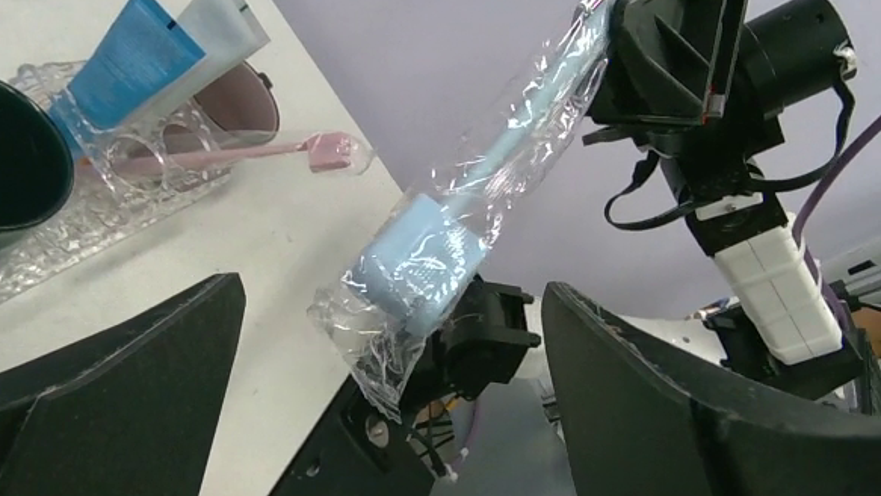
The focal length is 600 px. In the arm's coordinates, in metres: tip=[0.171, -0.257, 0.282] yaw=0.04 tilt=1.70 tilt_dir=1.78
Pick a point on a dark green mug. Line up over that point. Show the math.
Dark green mug: at (0, 164)
Where the gripper would land: (389, 291)
Error right in the picture ≈ -0.087 m
Error up in the picture ≈ 0.158 m
Picture right, in the arm's axes = (cos(yaw), sin(yaw)) = (cos(0.04), sin(0.04)) = (0.999, 0.040)
Picture up, in the arm's axes = (-sin(yaw), cos(yaw)) = (-0.040, 0.999)
Move = error right × picture right + error up × picture up = -0.087 × (0.999, 0.040) + 0.158 × (-0.040, 0.999) = (-0.093, 0.154) m
New position = tip + move = (0.171, -0.257) + (-0.093, 0.154) = (0.078, -0.103) m
Length of the move = √((-0.093)² + 0.154²) = 0.180 m
Already lined up (within 0.02 m)? 0.180 ≥ 0.02, so no
